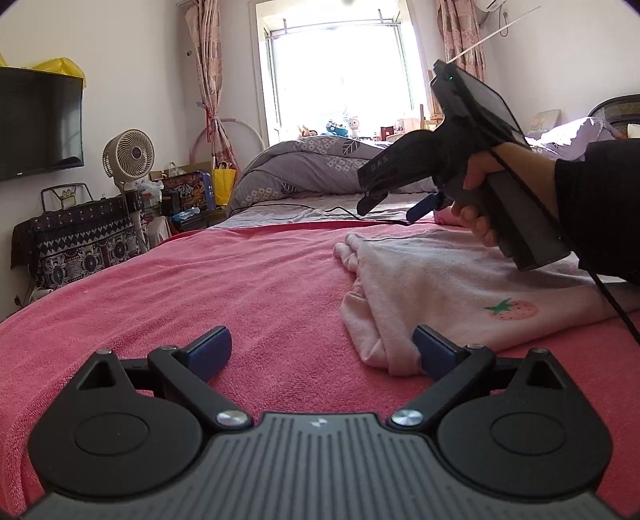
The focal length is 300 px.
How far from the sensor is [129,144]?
1140 millimetres

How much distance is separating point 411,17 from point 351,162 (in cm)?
225.0

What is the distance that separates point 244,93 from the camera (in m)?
2.327

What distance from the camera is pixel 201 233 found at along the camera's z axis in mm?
519

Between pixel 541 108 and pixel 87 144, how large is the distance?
310.0cm

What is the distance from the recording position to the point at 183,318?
0.199 meters

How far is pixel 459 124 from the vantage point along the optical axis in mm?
210

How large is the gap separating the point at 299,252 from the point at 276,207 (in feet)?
1.892

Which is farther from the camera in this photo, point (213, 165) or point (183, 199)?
point (213, 165)

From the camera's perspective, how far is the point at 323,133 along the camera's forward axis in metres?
3.080

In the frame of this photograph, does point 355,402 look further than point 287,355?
No

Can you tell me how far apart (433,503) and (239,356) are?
13.4cm

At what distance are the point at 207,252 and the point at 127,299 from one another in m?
0.189

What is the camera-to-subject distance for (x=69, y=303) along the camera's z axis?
21.2 centimetres

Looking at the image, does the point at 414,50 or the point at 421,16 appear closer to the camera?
the point at 421,16

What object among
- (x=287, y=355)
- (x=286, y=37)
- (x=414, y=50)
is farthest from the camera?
(x=286, y=37)

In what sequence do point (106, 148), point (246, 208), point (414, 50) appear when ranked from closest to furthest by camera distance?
1. point (246, 208)
2. point (106, 148)
3. point (414, 50)

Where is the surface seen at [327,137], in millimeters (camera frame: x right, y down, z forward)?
(22, -470, 1074)

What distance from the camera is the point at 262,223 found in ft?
2.212

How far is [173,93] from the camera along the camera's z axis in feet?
6.956

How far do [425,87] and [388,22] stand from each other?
1.120m

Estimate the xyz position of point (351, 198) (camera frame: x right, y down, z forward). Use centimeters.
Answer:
(9.8, -20.4, 96.2)

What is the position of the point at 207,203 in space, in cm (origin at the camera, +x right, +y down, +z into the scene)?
(-81.9, -41.6, 201.4)
